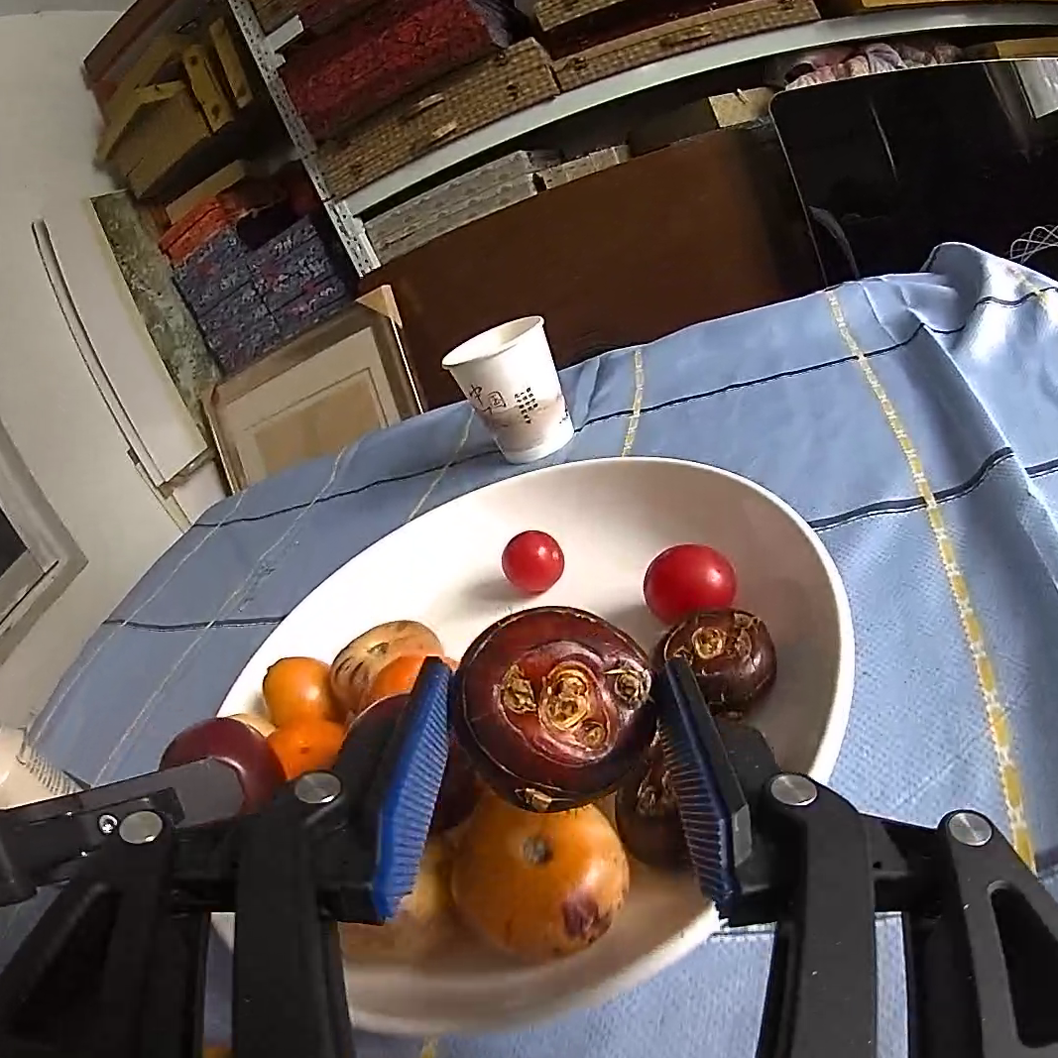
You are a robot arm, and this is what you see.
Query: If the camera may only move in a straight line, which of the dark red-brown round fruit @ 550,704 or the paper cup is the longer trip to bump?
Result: the paper cup
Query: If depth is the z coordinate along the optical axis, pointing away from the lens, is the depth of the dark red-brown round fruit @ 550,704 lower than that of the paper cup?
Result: yes
